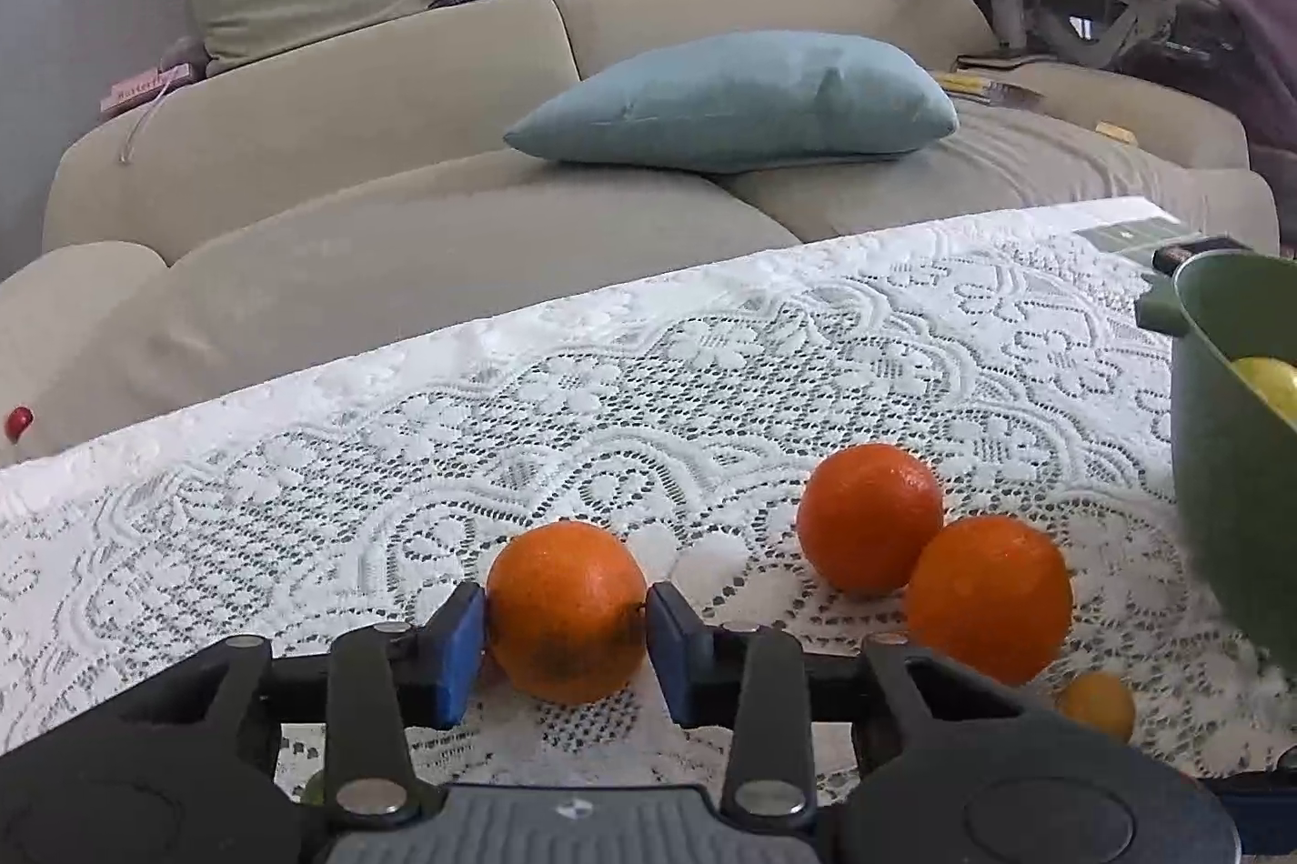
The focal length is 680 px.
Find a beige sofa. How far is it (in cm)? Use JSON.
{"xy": [387, 223], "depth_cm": 61.9}
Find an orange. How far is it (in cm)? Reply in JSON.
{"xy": [567, 612], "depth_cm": 14.5}
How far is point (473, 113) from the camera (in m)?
0.996
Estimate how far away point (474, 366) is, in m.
0.357
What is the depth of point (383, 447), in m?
0.305
